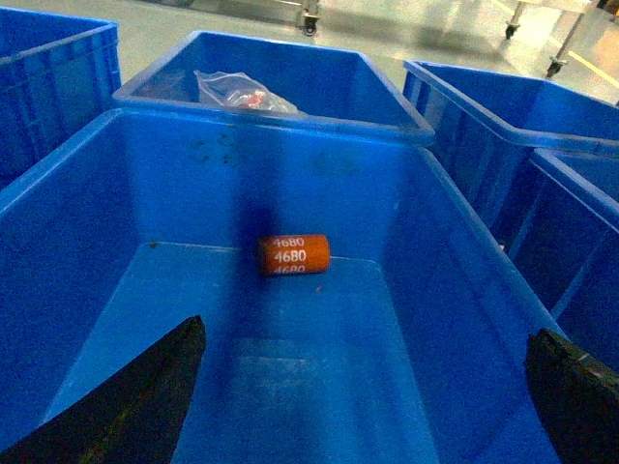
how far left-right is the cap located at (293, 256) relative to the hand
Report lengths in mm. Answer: 39 millimeters to the left
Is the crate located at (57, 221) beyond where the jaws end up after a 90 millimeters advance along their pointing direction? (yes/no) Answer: yes
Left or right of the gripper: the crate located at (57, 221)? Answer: left
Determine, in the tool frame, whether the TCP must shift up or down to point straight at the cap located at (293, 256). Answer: down
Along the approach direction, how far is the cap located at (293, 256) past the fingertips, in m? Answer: around 0.292 meters
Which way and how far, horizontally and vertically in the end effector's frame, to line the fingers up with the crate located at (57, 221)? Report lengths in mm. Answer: 202 millimeters to the left / 60 millimeters down
